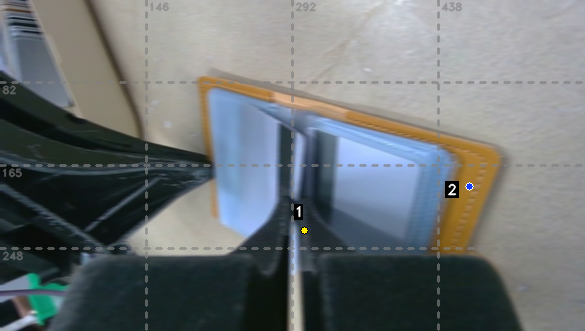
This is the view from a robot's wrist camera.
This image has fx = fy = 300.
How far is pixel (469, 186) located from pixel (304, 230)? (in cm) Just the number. 6.0
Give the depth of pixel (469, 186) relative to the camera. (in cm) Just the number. 10.4
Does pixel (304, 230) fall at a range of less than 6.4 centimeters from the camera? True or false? False.
